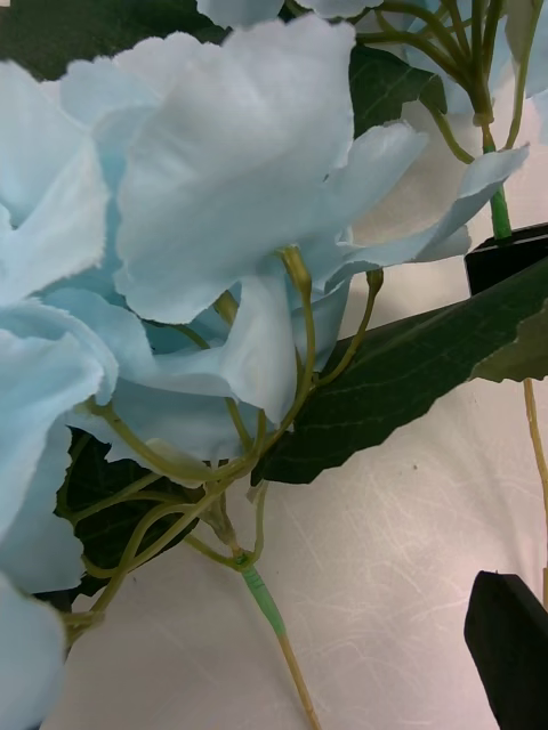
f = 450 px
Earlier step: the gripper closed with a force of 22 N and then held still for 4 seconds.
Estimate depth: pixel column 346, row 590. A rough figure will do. Roughly 15 cm.
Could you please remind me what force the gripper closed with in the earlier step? The gripper closed with a force of 22 N.
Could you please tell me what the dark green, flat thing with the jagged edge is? It is an artificial leaf.
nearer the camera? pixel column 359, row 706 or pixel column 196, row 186 That would be pixel column 196, row 186.
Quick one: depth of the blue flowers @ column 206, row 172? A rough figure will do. Roughly 6 cm.
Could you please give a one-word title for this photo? Hydrangeas
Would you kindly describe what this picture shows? Pale blue artificial flowers with green leaves and thin stems are seen up close over a scuffed, whitish surface, with black gripper fingers at the right edge.
